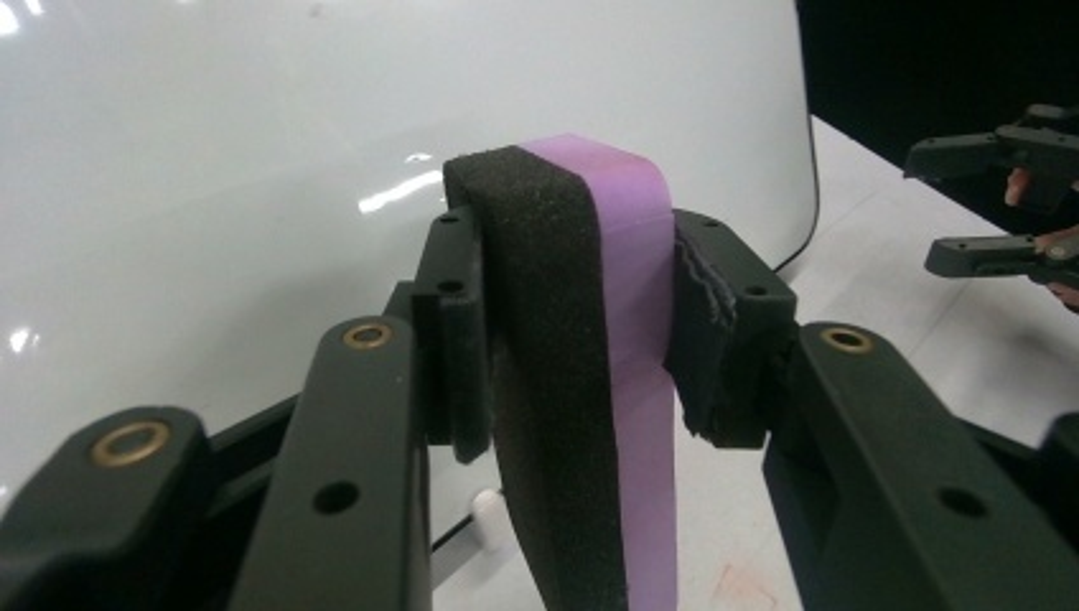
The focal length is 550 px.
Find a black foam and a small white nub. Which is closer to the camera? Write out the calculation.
Black foam: at (530, 197), depth ≈ 9.4 cm
Small white nub: at (489, 502), depth ≈ 20.3 cm
Compare the depths: 9.4 < 20.3
Closer: black foam
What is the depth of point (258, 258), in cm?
14.9
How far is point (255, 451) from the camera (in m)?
0.075
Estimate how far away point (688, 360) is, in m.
0.099
